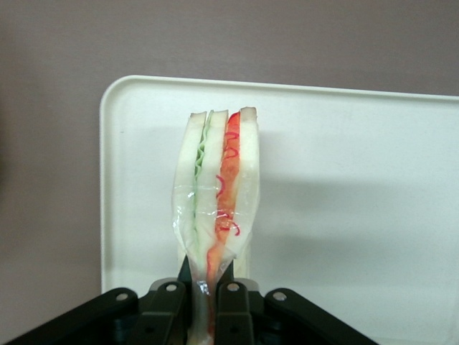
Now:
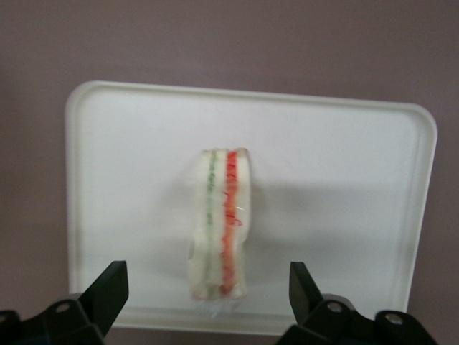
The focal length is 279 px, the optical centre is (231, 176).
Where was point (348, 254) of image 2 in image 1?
[405, 268]
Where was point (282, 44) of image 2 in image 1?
[336, 31]
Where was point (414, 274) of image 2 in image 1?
out of view
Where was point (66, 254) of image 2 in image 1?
[97, 259]
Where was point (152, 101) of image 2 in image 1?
[190, 97]
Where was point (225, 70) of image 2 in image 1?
[271, 62]
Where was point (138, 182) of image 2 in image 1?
[173, 184]
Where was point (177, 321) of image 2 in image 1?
hidden
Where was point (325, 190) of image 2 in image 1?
[381, 196]
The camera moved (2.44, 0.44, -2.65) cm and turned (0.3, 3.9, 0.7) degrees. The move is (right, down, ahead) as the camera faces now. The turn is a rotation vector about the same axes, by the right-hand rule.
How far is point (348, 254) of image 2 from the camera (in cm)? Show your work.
Match in image 1: (405, 268)
Lens distortion: small
Corrected for the turn = (405, 268) rotated by (-0.3, -3.9, -0.7) degrees = (381, 264)
Parallax in x = 381 - 348 = 33 px
Pixels from centre = 381 - 231 = 150 px
Depth = (focal length × move right - pixels from centre × move ahead) / parallax = (279 × 2.44 - 150 × (-2.65)) / 33 = (680.76 - (-397.5)) / 33 = 1078.26 / 33 = 32.7 cm
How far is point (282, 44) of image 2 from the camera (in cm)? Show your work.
Match in image 1: (336, 31)
Lens distortion: small
Corrected for the turn = (336, 31) rotated by (-0.3, -3.9, -0.7) degrees = (313, 35)
Parallax in x = 313 - 282 = 31 px
Pixels from centre = 313 - 231 = 82 px
Depth = (focal length × move right - pixels from centre × move ahead) / parallax = (279 × 2.44 - 82 × (-2.65)) / 31 = (680.76 - (-217.3)) / 31 = 898.06 / 31 = 29.0 cm
